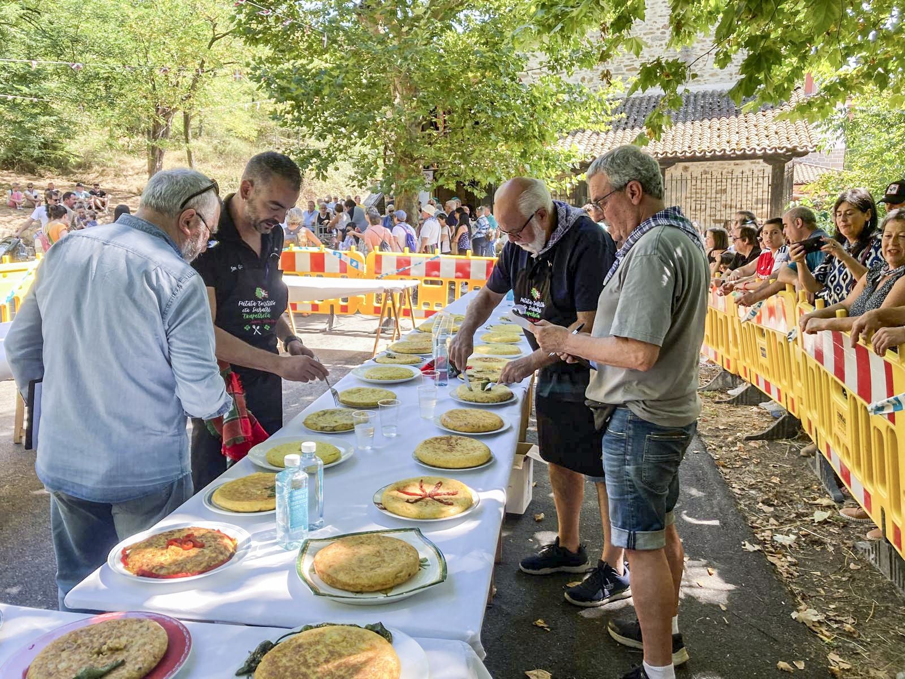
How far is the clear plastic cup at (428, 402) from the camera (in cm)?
299.0
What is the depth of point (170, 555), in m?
1.758
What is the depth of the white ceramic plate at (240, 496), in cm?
201.2
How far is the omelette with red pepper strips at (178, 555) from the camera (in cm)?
169.2
